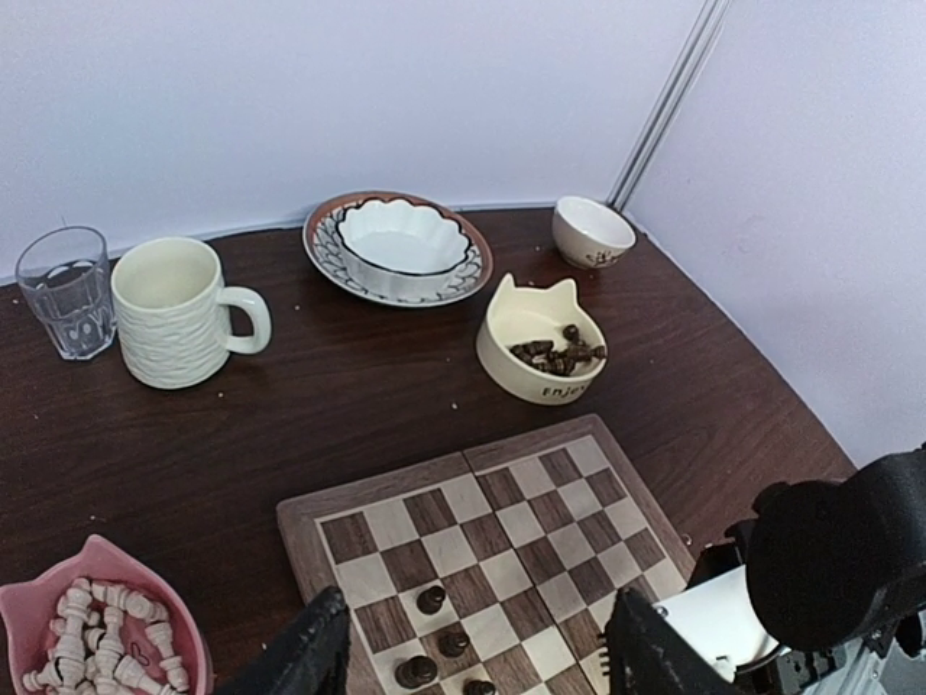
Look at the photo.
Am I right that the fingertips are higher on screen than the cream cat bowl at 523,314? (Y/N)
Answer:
N
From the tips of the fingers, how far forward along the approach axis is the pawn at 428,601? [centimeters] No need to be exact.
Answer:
12 cm
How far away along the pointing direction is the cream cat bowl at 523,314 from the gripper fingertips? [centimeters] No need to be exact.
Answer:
43 cm
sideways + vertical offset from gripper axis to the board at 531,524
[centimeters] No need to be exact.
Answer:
4 cm to the right, then 16 cm down
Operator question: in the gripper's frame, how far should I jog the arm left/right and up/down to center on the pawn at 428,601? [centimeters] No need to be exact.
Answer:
3 cm to the left, then 16 cm down
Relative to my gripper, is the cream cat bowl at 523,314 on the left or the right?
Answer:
right
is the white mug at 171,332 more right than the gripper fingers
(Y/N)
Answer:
N
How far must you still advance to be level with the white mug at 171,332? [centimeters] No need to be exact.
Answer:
22 cm
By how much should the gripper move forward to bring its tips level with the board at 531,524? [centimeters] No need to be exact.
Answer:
20 cm
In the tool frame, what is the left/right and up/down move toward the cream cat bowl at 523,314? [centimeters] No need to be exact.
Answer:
4 cm to the right, then 8 cm down
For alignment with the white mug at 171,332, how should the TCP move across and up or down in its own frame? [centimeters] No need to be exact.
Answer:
23 cm to the left, then 2 cm down
